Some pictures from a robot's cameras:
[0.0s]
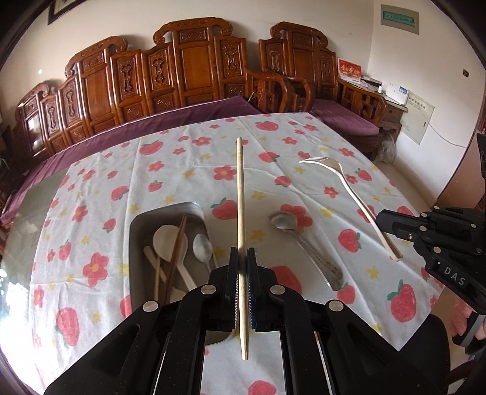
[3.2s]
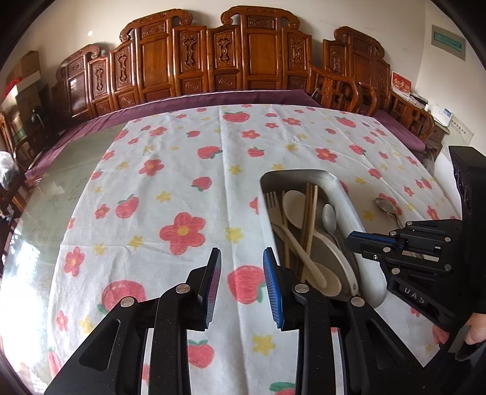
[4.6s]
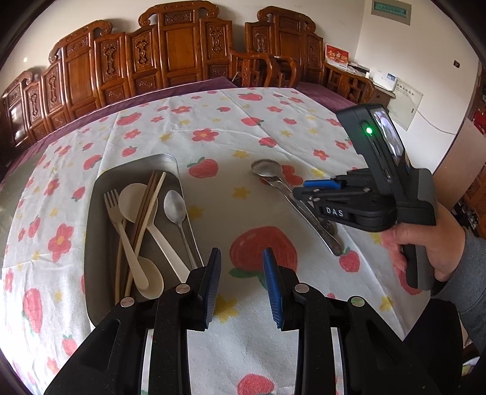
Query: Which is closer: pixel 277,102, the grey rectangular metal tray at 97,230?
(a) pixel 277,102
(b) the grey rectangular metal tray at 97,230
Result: b
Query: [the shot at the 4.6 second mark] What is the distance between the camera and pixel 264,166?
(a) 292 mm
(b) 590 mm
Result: a
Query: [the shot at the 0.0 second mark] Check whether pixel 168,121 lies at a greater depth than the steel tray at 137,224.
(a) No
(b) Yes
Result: b
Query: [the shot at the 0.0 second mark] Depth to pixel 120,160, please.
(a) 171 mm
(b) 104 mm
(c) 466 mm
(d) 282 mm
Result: c
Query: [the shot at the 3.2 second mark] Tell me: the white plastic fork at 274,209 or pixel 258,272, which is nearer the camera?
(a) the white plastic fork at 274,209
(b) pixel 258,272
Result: b
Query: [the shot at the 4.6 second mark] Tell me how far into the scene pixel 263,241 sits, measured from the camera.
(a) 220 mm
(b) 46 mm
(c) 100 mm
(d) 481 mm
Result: a
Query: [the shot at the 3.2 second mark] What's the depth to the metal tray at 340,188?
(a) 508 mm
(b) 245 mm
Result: b
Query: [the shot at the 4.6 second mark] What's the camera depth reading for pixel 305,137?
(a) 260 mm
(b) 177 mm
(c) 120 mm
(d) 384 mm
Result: d
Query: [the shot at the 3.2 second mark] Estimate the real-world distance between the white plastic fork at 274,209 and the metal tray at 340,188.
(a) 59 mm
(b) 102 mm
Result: b
